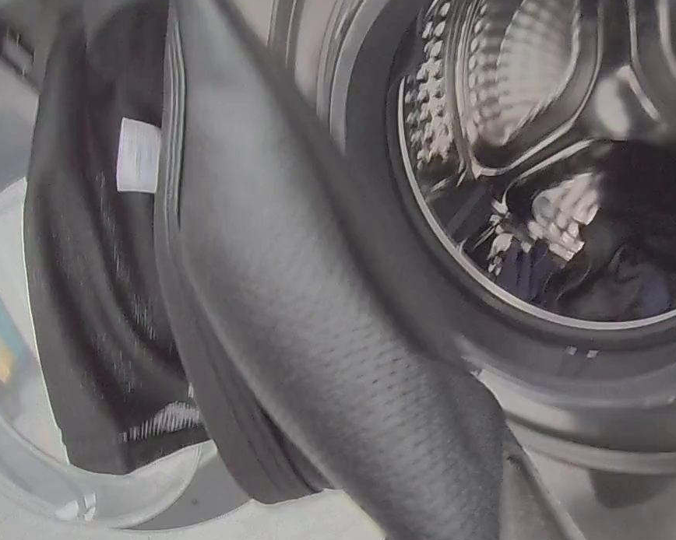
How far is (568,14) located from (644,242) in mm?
276

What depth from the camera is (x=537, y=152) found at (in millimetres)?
465

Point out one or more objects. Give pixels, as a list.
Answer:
- garment (315, 319)

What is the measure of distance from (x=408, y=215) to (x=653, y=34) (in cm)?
31.7

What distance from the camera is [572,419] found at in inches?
10.37

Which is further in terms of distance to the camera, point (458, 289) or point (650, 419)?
point (458, 289)

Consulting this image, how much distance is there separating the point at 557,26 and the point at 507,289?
1.035 ft

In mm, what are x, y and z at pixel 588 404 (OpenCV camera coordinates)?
(168, 100, 240)

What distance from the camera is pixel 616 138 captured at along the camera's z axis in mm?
365

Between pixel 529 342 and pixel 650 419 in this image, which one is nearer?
pixel 650 419

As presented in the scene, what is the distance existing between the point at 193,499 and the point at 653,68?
651 mm

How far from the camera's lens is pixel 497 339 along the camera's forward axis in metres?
0.321

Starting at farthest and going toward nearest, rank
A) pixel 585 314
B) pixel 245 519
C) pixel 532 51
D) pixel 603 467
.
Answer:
pixel 245 519 > pixel 532 51 > pixel 585 314 > pixel 603 467

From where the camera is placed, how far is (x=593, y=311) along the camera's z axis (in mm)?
309

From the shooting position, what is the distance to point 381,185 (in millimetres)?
347

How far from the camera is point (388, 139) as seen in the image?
1.118 feet

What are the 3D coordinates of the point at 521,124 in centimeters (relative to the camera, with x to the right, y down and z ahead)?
(23.1, -19.1, 46.5)

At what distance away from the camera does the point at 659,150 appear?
330mm
